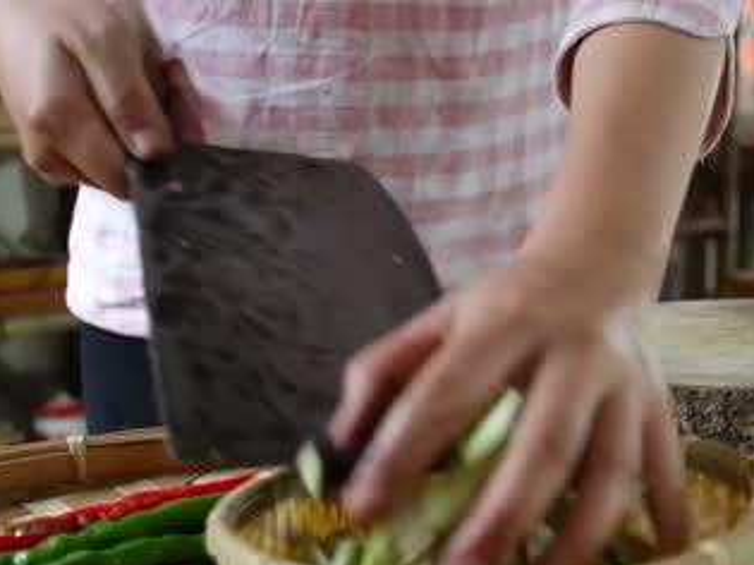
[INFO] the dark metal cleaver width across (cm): 11.5
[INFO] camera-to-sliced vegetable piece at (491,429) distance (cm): 64.8
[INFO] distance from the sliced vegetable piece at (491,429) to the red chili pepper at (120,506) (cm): 29.4
